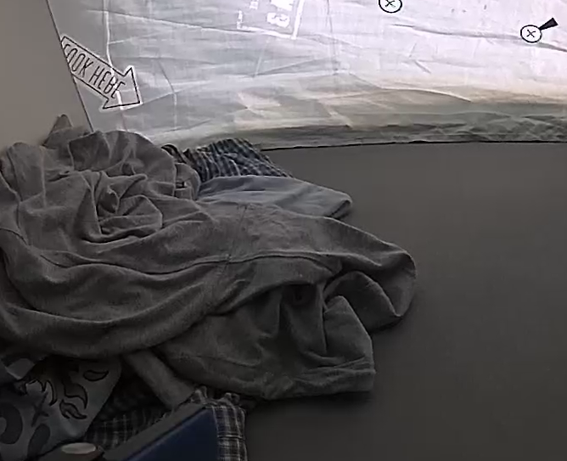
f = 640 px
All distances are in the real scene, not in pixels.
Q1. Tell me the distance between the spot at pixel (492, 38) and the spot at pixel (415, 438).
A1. 55.1 cm

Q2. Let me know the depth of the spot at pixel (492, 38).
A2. 77.8 cm

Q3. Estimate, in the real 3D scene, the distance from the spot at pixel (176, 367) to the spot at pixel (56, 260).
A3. 13.6 cm

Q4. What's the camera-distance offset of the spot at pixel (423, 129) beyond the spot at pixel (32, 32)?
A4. 18.2 cm

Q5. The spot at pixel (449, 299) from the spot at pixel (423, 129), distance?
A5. 34.2 cm

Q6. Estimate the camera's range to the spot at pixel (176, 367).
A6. 49.5 cm

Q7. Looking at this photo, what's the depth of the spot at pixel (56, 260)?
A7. 51.3 cm

